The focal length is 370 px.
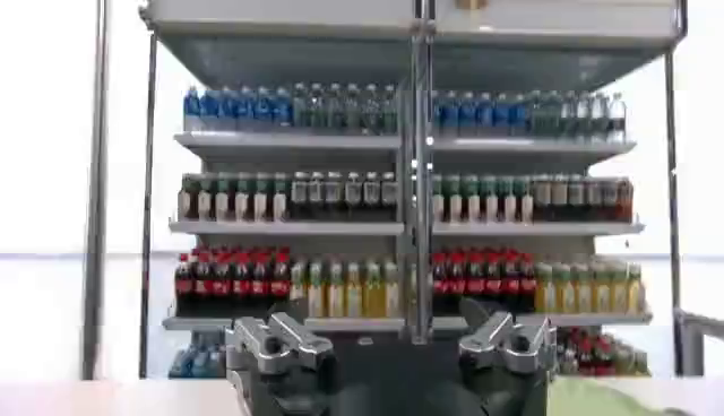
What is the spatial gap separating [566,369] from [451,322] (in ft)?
1.570

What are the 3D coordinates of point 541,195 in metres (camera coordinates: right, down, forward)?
(0.727, -0.074, 1.517)

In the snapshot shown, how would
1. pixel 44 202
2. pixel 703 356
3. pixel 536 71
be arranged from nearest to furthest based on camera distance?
pixel 703 356 → pixel 536 71 → pixel 44 202

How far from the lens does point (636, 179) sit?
2152mm

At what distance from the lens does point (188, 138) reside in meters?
1.449

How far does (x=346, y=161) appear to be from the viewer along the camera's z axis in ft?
5.571

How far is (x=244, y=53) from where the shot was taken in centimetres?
150.7

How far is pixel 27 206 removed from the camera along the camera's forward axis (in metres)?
1.926

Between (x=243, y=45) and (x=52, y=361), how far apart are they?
186.0 cm

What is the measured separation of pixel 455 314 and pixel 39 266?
2091 mm

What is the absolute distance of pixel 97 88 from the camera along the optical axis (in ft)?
6.450

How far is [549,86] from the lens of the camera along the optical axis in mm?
1795

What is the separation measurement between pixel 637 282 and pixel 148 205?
188.6 cm

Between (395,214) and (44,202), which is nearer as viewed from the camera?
(395,214)

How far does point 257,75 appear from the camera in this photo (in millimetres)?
1698

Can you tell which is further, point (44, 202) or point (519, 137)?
point (44, 202)

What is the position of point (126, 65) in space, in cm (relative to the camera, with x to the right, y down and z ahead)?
(-130.2, -81.4, 203.4)

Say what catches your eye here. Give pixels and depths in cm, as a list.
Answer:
- shirt (589,395): 64.0 cm
